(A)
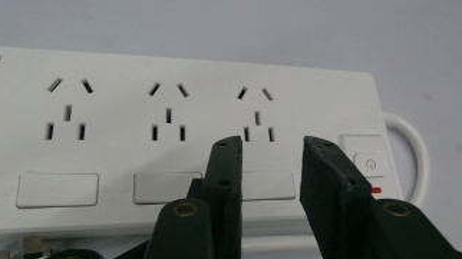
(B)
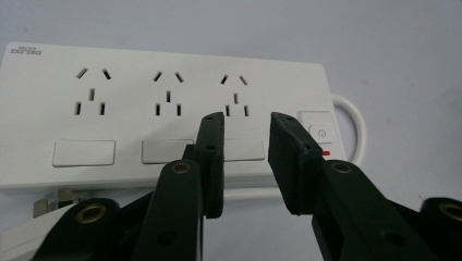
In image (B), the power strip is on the left.
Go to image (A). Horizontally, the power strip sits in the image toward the left.
